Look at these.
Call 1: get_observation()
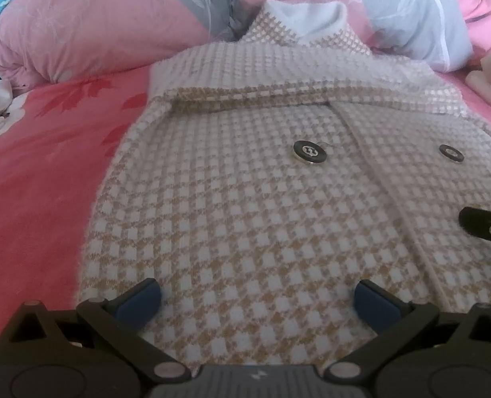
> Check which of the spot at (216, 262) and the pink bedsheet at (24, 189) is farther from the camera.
The pink bedsheet at (24, 189).
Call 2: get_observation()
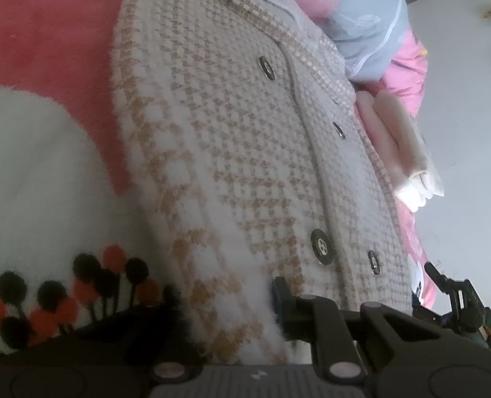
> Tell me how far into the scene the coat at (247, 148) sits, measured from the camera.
About 187 mm.
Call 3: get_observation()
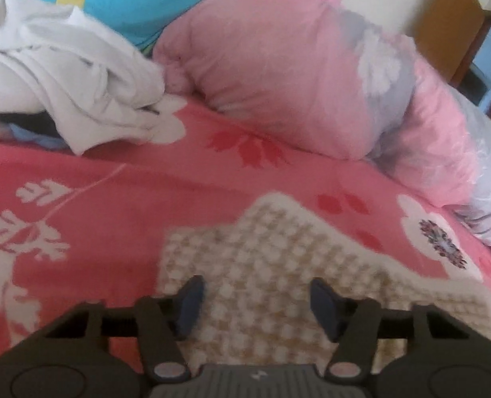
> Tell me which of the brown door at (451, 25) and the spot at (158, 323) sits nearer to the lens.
The spot at (158, 323).
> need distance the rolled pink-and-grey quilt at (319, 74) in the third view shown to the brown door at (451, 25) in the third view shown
About 2491 mm.
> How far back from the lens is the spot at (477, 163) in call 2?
About 1204 mm.
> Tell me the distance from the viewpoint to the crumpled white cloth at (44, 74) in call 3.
About 218 mm.
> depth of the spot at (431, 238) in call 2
About 1349 mm.
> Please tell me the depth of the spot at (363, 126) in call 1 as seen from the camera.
About 254 mm.
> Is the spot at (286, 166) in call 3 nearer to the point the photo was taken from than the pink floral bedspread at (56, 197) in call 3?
No.
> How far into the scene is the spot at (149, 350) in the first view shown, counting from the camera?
About 68 mm.
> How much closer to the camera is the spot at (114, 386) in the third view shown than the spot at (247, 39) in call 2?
221 mm.
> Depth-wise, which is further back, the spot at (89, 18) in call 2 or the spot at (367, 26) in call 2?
The spot at (367, 26) in call 2.
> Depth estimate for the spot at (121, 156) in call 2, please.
About 125 mm.
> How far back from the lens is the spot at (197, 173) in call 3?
About 321 mm.
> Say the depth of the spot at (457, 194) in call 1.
About 180 mm.
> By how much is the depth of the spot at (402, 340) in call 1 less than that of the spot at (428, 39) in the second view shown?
1432 mm.
